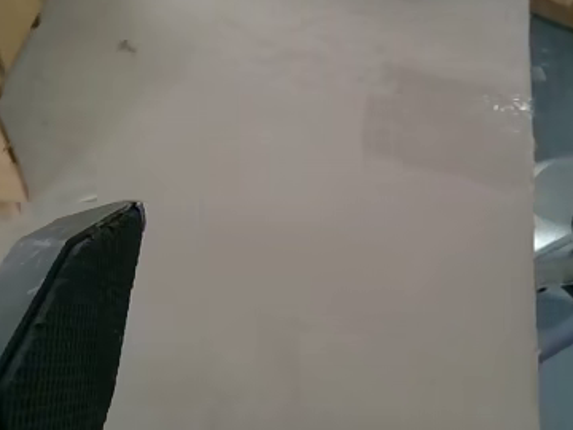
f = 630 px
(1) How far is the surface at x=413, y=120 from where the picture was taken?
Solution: 25.6 cm
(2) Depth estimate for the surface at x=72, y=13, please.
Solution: 27.0 cm
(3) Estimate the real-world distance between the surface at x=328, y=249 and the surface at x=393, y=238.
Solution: 2.4 cm
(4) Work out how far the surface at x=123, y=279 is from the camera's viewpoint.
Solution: 9.2 cm
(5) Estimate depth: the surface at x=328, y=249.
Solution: 21.2 cm
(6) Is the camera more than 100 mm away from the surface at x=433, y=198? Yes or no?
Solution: Yes
